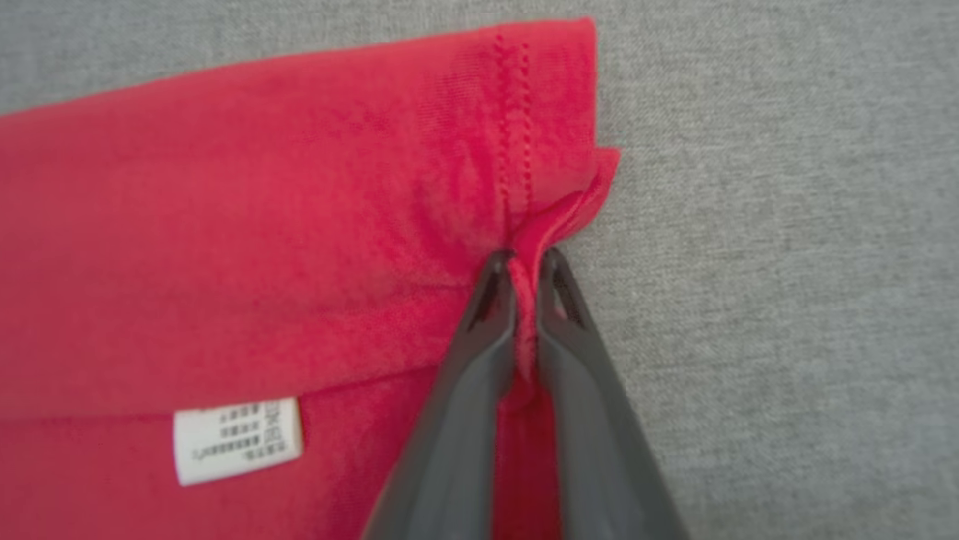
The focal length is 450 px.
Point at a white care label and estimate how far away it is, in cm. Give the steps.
Pixel: (237, 439)
Edges: (233, 405), (241, 474)
Size in the image = sqrt((241 - 233)^2 + (474 - 405)^2) = 69 px
Physical size: about 1.3 cm
Distance from the camera = focal length * physical size / size in the image = 450 * 1.3 / 69 = 8.5 cm
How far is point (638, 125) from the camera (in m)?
0.106
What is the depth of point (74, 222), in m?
0.094
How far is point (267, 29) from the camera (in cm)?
11.5
